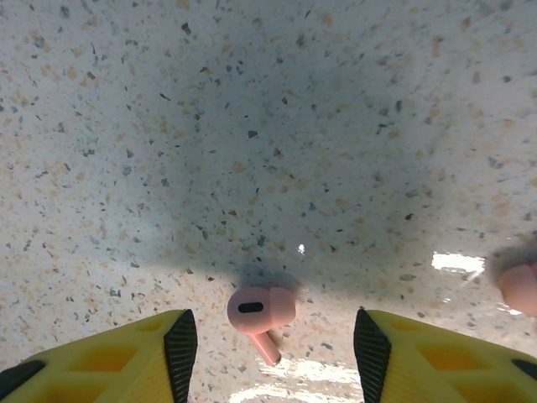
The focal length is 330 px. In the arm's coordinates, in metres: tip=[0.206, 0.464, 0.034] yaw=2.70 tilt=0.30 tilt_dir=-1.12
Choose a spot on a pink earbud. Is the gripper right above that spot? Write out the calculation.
Pink earbud: pixel (260, 312)
Spot straight below the gripper: (283, 302)
Error right in the image ≈ -0.007 m
Error up in the image ≈ -0.002 m
Image right, in the arm's axes = (cos(yaw), sin(yaw)) = (cos(2.70), sin(2.70)) = (-0.904, 0.427)
Image up, in the arm's axes = (-sin(yaw), cos(yaw)) = (-0.427, -0.904)
Move = error right × image right + error up × image up = -0.007 × (-0.904, 0.427) + (-0.002) × (-0.427, -0.904) = (0.007, -0.001) m
Target = tip + move = (0.206, 0.464) + (0.007, -0.001) = (0.213, 0.463) m
Length of the move = √(0.007² + (-0.001)²) = 0.007 m
Lined up (within 0.02 m)? 0.007 < 0.02, so yes
